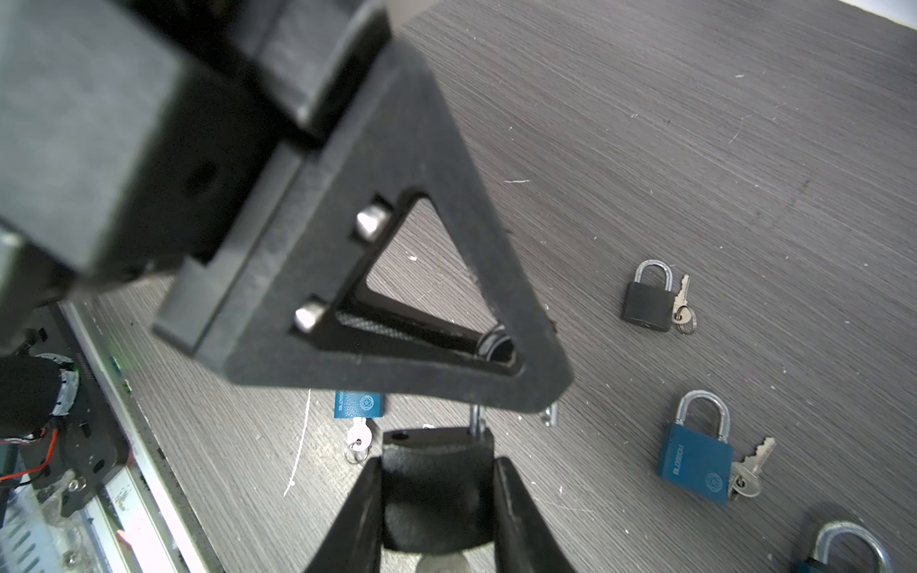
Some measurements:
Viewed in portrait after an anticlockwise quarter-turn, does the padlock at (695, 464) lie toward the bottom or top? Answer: top
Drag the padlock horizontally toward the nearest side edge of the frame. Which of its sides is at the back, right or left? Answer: left
